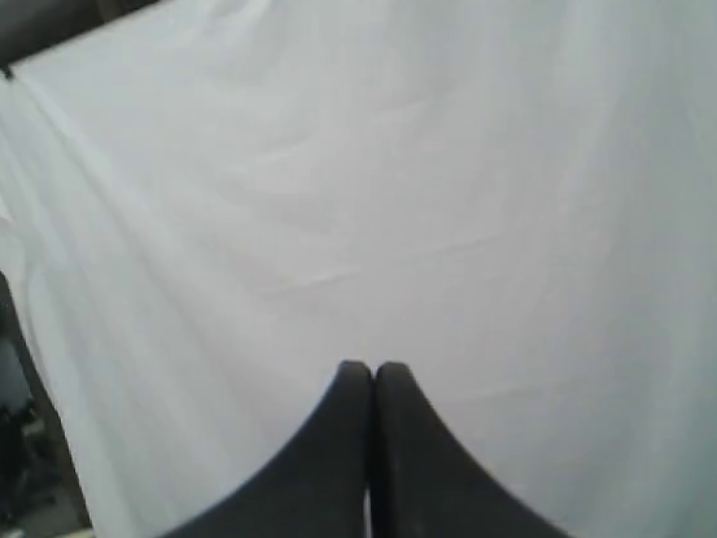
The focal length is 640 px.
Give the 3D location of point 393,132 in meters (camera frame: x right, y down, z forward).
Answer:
(0.049, -0.190, 0.883)

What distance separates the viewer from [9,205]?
98.9 cm

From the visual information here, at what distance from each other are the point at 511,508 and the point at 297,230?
34.13 inches

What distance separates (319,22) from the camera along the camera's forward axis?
85.5 cm

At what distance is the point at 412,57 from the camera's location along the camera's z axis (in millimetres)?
852

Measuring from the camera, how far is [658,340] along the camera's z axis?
90.9 cm

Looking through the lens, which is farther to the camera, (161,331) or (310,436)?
(161,331)

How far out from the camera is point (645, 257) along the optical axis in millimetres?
884

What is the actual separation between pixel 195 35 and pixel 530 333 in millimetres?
639

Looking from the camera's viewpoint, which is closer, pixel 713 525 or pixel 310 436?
pixel 310 436

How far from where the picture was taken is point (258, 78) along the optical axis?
0.886m

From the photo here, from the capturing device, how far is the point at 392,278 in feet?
3.055

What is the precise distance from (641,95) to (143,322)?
0.767 m

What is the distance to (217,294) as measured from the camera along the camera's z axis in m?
0.954

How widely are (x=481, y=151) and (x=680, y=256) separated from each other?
1.002ft

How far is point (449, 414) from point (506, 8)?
574mm

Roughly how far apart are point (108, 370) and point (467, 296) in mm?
552

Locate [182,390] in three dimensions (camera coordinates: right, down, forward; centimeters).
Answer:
(-26.7, 18.4, 98.0)

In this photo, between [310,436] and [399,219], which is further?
[399,219]

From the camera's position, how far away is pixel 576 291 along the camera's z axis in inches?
35.63

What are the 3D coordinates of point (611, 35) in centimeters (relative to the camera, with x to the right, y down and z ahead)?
(32.2, -29.8, 81.1)
